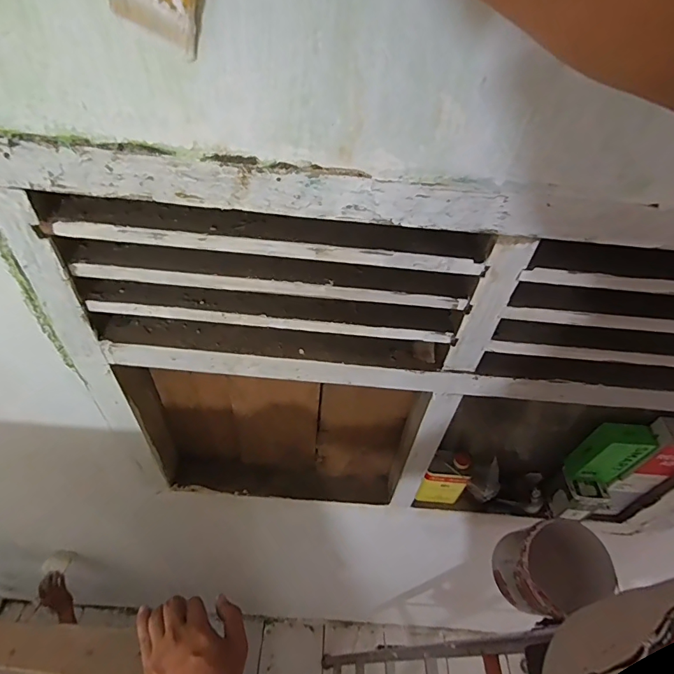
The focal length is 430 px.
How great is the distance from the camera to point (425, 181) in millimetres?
456

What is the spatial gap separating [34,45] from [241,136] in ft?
0.625

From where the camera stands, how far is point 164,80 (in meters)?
0.400

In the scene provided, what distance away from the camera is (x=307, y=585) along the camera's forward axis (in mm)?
2404

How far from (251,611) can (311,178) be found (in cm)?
251.5

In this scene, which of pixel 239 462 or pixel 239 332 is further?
pixel 239 462

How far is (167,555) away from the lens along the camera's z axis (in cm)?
204.0

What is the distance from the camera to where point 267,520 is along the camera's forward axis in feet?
7.859

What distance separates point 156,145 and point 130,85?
5.6 cm

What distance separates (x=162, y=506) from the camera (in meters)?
2.021

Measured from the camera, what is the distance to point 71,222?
538mm

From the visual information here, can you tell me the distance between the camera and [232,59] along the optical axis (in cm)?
38.5

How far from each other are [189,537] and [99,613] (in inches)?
23.53

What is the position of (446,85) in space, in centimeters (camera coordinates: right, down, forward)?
(10.1, -23.2, 39.3)

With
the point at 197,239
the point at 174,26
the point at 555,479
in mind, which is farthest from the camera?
the point at 555,479

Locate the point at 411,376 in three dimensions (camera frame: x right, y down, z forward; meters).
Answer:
(0.123, 0.064, 0.697)

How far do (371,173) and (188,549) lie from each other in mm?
2193

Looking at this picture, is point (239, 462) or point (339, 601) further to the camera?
point (339, 601)

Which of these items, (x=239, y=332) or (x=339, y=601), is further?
(x=339, y=601)

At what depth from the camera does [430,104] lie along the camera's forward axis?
403 millimetres

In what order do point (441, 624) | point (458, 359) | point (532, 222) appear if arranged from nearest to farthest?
point (532, 222)
point (458, 359)
point (441, 624)

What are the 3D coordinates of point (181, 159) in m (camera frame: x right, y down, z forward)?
(-0.166, -0.189, 0.454)

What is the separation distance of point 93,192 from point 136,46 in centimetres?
17.6
